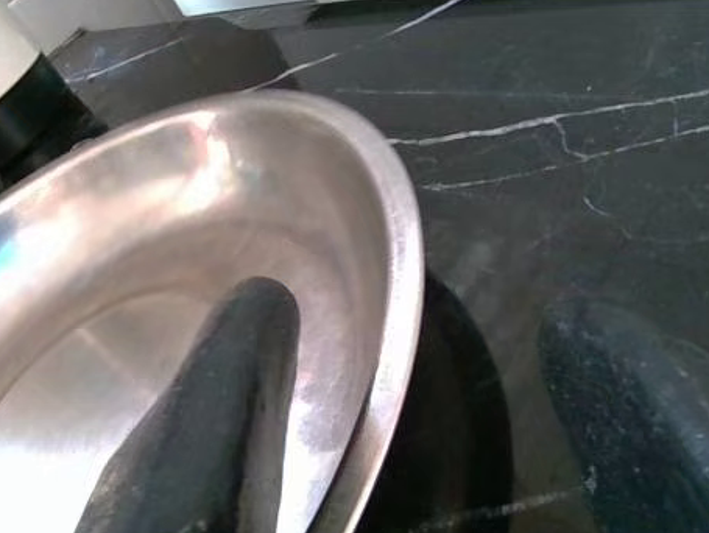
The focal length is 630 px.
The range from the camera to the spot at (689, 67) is 16.5 cm.
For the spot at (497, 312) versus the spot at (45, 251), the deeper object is the spot at (45, 251).
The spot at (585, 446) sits 8.6 cm from the camera.
